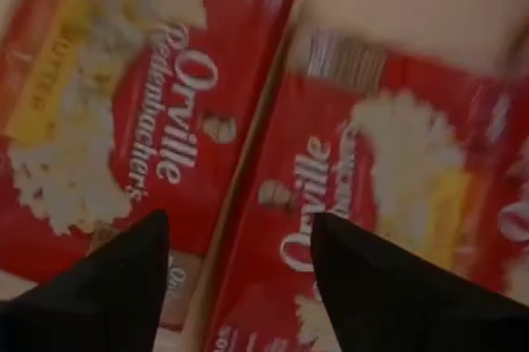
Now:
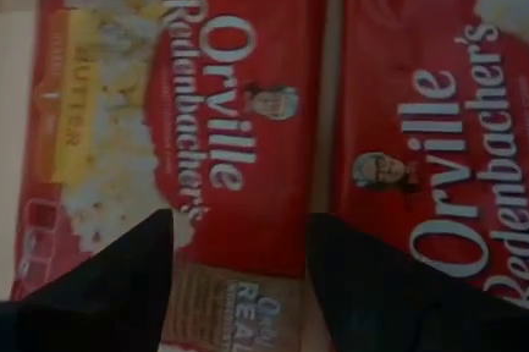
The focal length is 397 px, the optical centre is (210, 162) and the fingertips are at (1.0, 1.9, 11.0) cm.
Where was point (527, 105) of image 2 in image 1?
[360, 177]
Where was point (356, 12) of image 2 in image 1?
[286, 88]
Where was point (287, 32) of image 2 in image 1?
[240, 83]
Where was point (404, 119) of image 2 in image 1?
[297, 165]
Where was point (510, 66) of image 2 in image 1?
[358, 151]
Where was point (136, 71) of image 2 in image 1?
[114, 66]
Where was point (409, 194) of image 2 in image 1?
[288, 214]
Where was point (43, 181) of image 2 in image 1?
out of view
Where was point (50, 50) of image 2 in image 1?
[34, 16]
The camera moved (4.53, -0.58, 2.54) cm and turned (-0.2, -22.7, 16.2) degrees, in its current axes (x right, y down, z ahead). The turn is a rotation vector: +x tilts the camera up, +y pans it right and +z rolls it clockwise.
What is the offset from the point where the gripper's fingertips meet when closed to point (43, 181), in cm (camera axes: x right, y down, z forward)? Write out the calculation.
Match in image 1: out of view, so can't triangulate
Depth ≈ 14.1 cm
Right of the camera = (x - centre x) · depth / focal length = (43 - 210) · 14.1 / 397 = -5.9 cm
Down from the camera = (y - centre y) · depth / focal length = (181 - 162) · 14.1 / 397 = 0.7 cm
From the fingertips = (right, down, depth) - fingertips = (-5.9, 0.7, 14.1) - (1.0, 1.9, 11.0) = (-6.9, -1.2, 3.1) cm
If I closed now, would that point be between the fingertips? no
